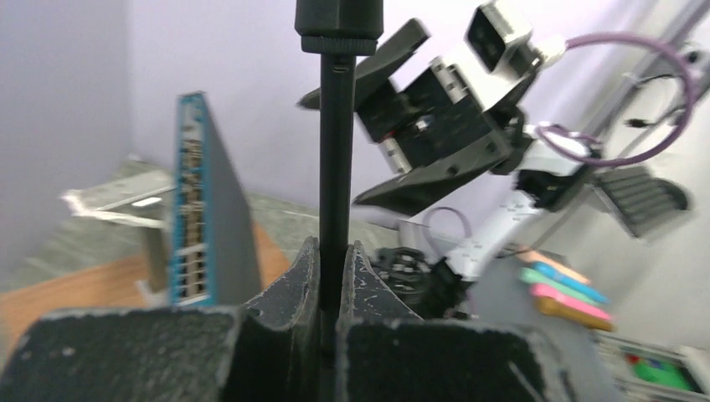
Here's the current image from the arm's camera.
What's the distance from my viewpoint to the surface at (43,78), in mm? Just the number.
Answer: 541
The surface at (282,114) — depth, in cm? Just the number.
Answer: 83.2
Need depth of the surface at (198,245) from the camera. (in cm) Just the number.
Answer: 38.6
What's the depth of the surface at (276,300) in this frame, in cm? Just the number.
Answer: 8.3
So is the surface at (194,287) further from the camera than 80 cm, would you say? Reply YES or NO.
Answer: NO
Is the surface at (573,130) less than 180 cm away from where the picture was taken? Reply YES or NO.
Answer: YES
